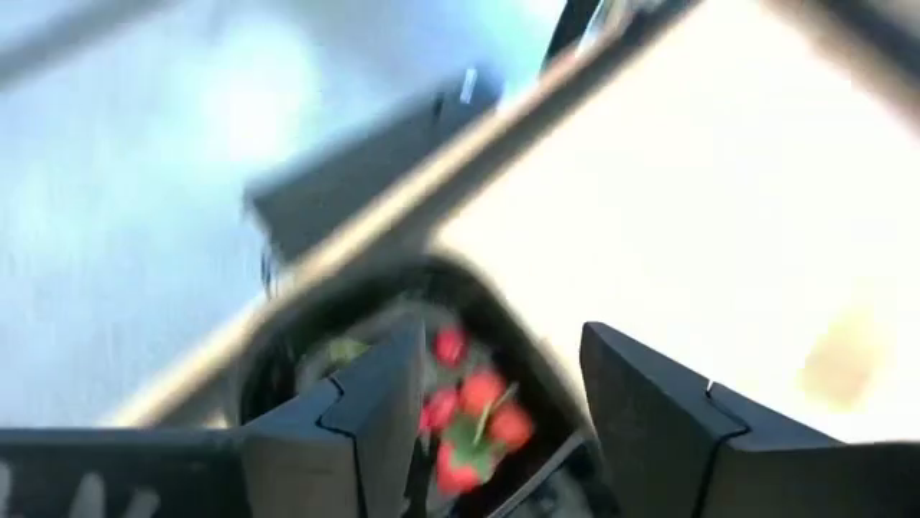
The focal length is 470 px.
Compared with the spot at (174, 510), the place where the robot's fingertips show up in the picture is higher.
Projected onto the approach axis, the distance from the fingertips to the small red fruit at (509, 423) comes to 9 cm.
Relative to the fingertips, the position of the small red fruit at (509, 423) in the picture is lower.
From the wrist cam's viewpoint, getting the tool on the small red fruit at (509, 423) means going down.
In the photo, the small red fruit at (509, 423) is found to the right of the gripper.
